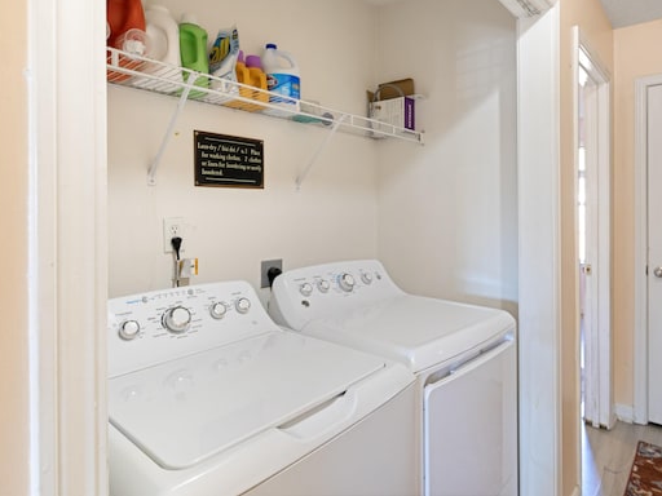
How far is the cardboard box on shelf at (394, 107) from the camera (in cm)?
217.8
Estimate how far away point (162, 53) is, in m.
1.268
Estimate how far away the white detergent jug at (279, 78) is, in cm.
159.4
